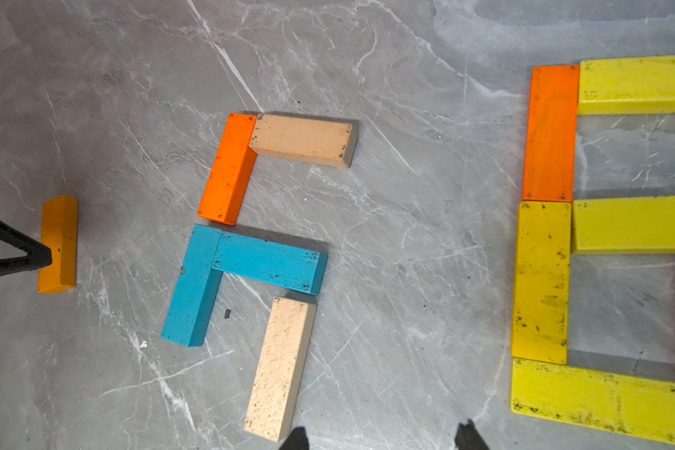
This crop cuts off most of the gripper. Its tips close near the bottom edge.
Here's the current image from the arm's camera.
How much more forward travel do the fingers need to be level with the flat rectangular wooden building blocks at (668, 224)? ~114 mm
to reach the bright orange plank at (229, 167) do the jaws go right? No
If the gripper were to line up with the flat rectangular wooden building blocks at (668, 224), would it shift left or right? Right
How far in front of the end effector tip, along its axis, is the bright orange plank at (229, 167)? ~217 mm
